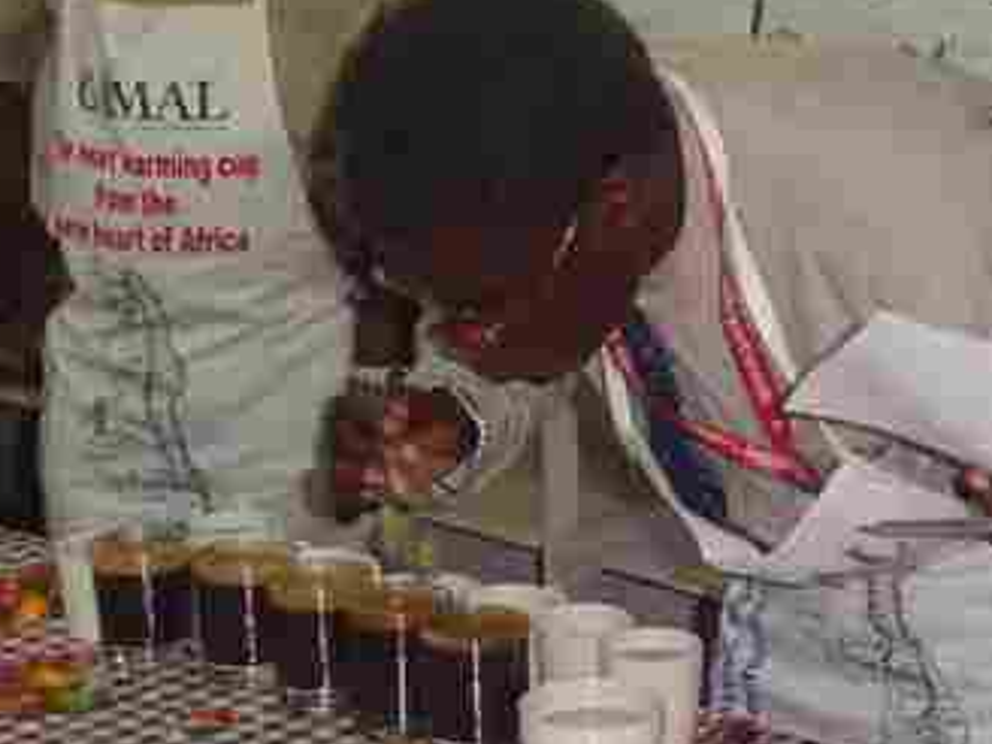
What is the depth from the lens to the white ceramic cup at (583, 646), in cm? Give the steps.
Edges: (534, 623), (633, 623)
Real span across the line of sight ≈ 8.5 cm
Apparent span = 633 - 534 = 99 px
Focal length ≈ 2110 px
Depth = focal length × real span / apparent span = 2110 × 8.5 / 99 = 181.2 cm
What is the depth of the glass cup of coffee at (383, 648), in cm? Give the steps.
Edges: (386, 578), (375, 729)
Real span across the line of sight ≈ 12.8 cm
Apparent span = √((386 - 375)² + (729 - 578)²) = 151 px
Depth = focal length × real span / apparent span = 2110 × 12.8 / 151 = 178.9 cm
